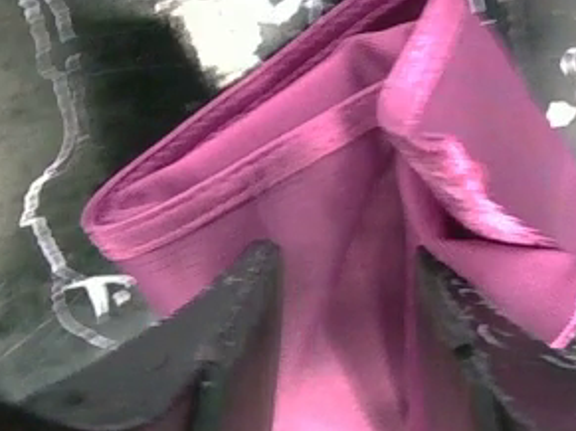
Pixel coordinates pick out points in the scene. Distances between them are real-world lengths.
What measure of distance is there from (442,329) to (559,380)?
0.020 metres

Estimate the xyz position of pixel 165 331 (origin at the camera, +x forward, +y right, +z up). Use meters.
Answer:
(0.101, -0.015, -0.015)

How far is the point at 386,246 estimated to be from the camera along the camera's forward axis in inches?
5.86

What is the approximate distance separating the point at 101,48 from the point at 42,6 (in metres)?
0.013

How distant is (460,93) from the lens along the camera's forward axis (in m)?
0.133

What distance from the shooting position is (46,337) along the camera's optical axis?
0.170 metres

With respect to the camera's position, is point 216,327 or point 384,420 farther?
point 384,420

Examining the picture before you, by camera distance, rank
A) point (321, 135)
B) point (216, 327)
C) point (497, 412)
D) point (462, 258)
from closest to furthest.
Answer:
point (497, 412), point (216, 327), point (462, 258), point (321, 135)

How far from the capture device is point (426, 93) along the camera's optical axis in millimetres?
128

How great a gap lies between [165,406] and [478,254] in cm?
6.3

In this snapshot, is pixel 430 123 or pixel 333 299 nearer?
pixel 430 123

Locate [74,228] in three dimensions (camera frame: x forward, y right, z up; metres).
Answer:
(0.165, -0.044, -0.002)

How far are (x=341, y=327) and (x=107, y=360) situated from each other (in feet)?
0.227

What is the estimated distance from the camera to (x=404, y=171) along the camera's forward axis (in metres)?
0.137

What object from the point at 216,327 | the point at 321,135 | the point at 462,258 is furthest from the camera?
the point at 321,135

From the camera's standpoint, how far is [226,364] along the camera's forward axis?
90mm

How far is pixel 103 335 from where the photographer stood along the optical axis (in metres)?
0.173

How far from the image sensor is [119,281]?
17.1 cm

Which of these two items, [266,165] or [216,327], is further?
[266,165]

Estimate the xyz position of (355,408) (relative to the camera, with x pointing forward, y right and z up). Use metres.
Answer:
(0.157, 0.014, -0.039)

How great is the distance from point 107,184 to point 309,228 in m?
0.044

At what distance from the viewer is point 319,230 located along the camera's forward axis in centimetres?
14.7
